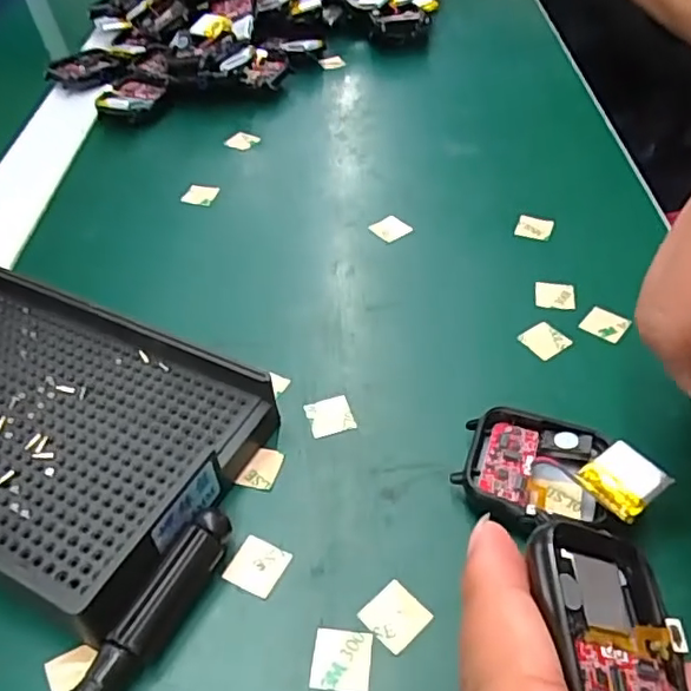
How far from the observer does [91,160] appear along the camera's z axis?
0.364 metres

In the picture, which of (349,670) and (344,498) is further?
(344,498)

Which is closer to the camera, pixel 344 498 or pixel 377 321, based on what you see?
pixel 344 498

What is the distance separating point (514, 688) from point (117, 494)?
0.129 metres

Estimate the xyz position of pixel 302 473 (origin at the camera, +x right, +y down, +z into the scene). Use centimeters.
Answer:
(-1.4, 4.2, 21.8)

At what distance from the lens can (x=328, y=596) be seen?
18.8cm

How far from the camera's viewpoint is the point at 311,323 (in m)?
0.270

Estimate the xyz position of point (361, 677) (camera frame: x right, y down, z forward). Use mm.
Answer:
(4, 86, 173)

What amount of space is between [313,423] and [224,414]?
1.24 inches

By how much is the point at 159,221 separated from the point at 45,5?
1229mm

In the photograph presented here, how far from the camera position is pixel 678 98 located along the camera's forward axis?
692 mm

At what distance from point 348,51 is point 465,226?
22.0 centimetres

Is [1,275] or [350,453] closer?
[350,453]

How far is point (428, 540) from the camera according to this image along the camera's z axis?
7.87 inches

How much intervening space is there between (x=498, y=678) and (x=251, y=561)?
0.097m

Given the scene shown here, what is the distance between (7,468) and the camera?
0.206 meters

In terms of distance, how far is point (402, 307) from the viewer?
27.2cm

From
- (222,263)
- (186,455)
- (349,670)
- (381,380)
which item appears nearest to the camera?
(349,670)

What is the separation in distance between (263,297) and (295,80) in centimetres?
20.2

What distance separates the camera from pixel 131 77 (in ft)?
1.372

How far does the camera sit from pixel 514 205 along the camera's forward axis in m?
0.318

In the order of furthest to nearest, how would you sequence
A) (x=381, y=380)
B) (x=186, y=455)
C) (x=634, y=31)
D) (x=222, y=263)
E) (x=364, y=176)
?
1. (x=634, y=31)
2. (x=364, y=176)
3. (x=222, y=263)
4. (x=381, y=380)
5. (x=186, y=455)

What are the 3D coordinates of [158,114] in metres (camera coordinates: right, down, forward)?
(-0.109, -0.135, 0.391)
